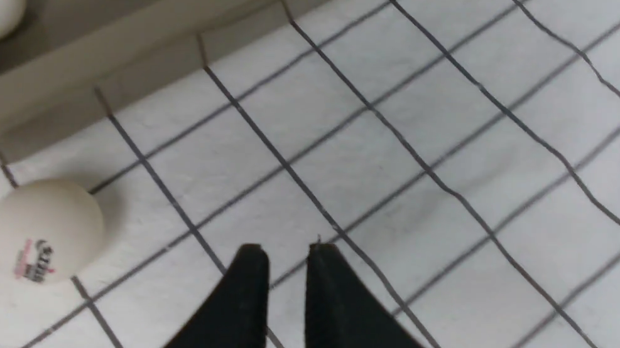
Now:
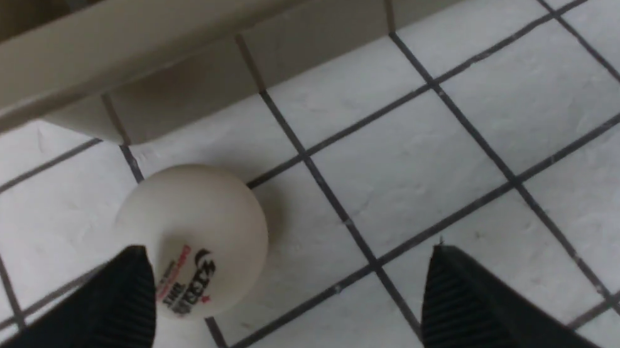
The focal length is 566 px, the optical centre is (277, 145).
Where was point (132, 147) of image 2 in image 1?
[9, 165]
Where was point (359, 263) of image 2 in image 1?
[182, 230]
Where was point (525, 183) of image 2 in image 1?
[292, 165]
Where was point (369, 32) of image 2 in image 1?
[188, 67]
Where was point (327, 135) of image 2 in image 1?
[159, 144]
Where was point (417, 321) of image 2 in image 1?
[221, 263]
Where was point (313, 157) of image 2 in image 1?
[149, 160]
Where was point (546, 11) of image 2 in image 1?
[311, 46]
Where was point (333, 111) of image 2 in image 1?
[162, 126]
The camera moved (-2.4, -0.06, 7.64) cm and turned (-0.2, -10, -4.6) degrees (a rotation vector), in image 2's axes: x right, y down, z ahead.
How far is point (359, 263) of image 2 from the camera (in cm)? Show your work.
Match in image 1: (182, 230)
Lens distortion: small
With the camera's turn undone = (182, 230) rotated by (0.2, 10, 4.6) degrees = (275, 223)
Parallax in x = 275 − 359 = -84 px
Pixels from centre = 275 − 277 = -2 px
Depth = (focal length × move right − pixels from centre × move ahead) ÷ parallax = (566 × (-2.4) − (-2) × 7.64) ÷ (-84) = (-1358.4 − (-15.28)) ÷ (-84) = -1343.12 ÷ (-84) = 16.0 cm
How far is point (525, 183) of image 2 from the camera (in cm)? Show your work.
Match in image 1: (292, 165)
Lens distortion: small
With the camera's turn undone = (292, 165) rotated by (0.2, 10, 4.6) degrees = (391, 169)
Parallax in x = 391 − 525 = -134 px
Pixels from centre = 391 − 277 = 114 px
Depth = (focal length × move right − pixels from centre × move ahead) ÷ parallax = (566 × (-2.4) − 114 × 7.64) ÷ (-134) = (-1358.4 − 870.96) ÷ (-134) = -2229.36 ÷ (-134) = 16.6 cm
